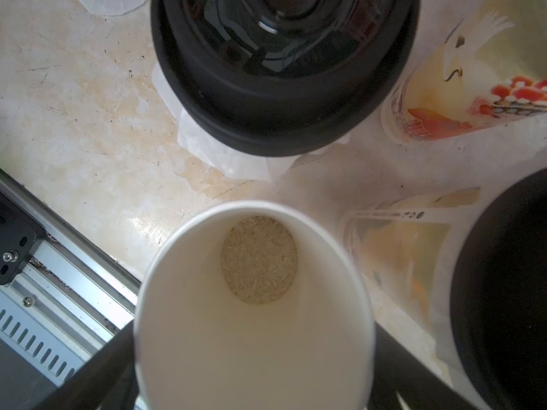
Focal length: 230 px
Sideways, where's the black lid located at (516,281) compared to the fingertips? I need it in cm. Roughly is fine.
8 centimeters right.
